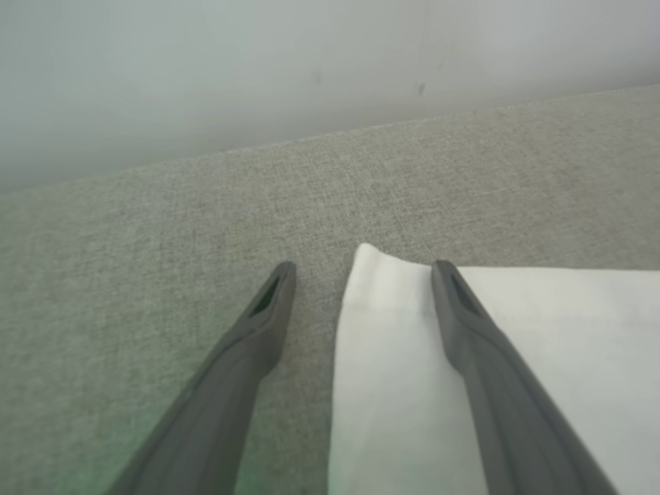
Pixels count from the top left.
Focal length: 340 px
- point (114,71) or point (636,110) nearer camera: point (636,110)
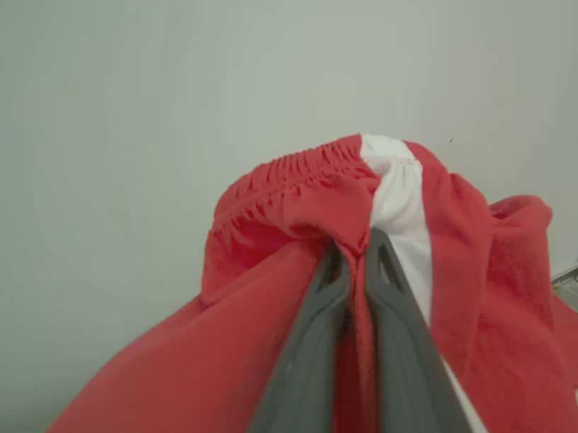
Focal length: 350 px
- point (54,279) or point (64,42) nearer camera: point (64,42)
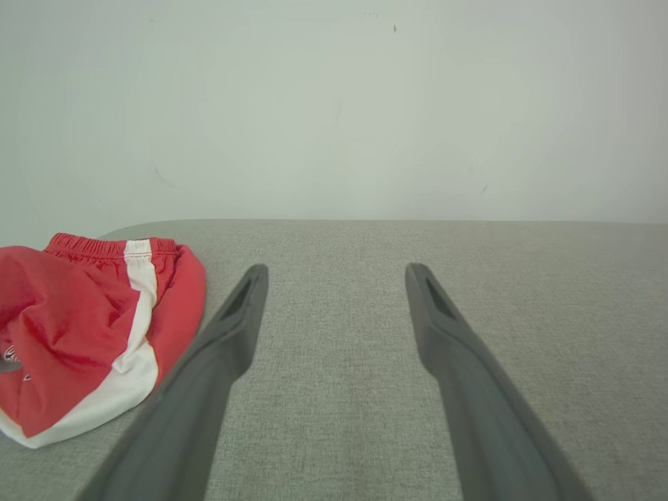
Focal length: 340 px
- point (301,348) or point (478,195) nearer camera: point (301,348)
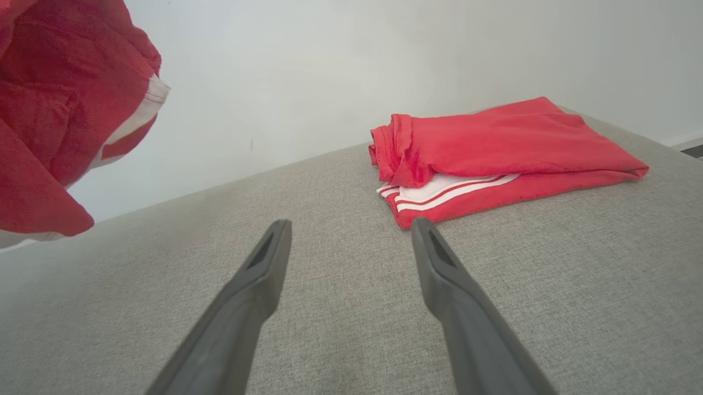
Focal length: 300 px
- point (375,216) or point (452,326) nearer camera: point (452,326)
